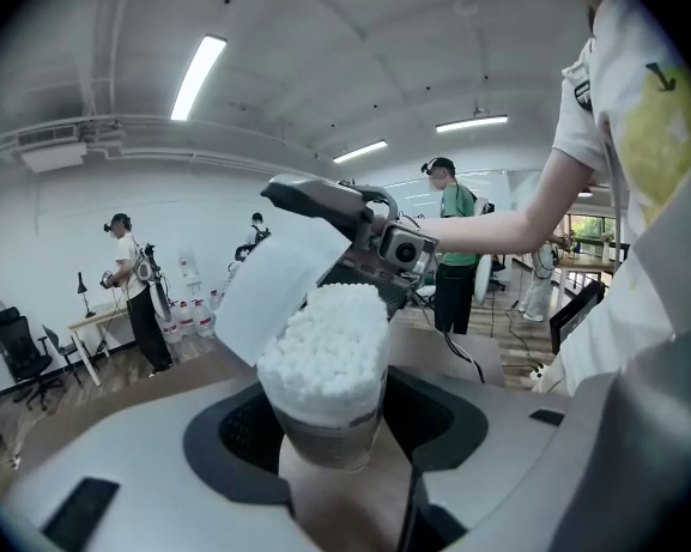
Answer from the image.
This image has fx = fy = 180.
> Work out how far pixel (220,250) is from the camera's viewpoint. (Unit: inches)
Roughly 106.8in.
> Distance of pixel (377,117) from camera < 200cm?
Nope
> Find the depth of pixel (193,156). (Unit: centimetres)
Pixel (193,156) sits about 185.6cm away.
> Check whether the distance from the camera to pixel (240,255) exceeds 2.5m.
Nope
